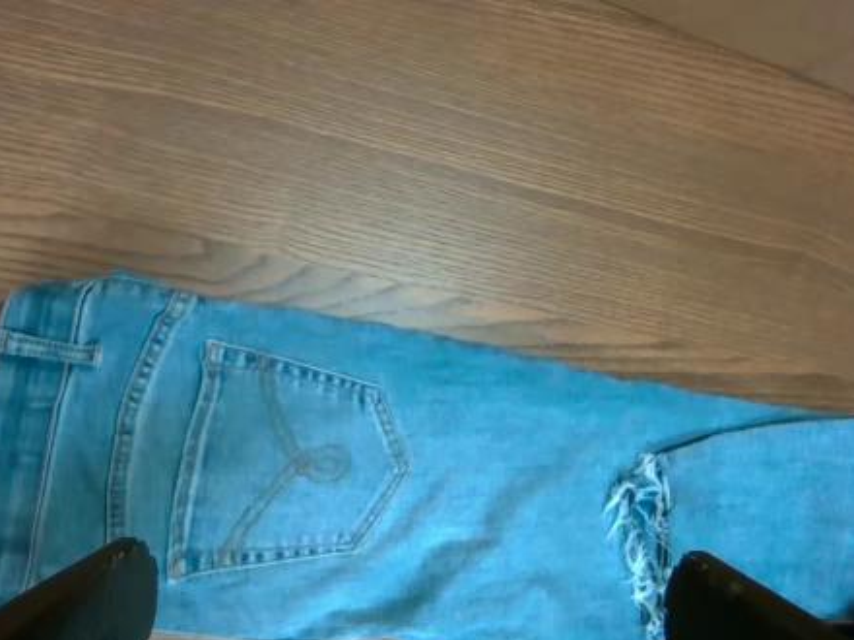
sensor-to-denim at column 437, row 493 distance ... 449 mm
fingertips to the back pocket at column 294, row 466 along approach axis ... 273 mm
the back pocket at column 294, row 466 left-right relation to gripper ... Left
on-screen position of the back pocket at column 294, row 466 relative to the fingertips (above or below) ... Above
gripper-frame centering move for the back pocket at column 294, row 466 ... Left 81 mm, down 182 mm
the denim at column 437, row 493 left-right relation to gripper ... Right
